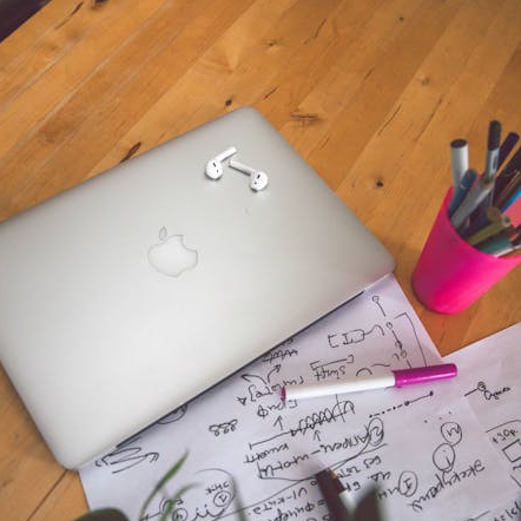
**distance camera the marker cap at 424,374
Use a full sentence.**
The marker cap at 424,374 sits 53.8 centimeters from the camera.

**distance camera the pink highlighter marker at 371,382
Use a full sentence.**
The pink highlighter marker at 371,382 sits 53.5 centimeters from the camera.

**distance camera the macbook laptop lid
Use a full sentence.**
The macbook laptop lid sits 52.0 centimeters from the camera.

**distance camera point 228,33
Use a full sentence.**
Point 228,33 sits 71.5 centimeters from the camera.

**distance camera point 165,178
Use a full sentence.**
Point 165,178 sits 56.1 centimeters from the camera.

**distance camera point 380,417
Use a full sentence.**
Point 380,417 sits 53.4 centimeters from the camera.

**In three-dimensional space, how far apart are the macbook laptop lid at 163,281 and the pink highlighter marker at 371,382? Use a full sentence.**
The segment joining the macbook laptop lid at 163,281 and the pink highlighter marker at 371,382 has a length of 18.6 centimeters.

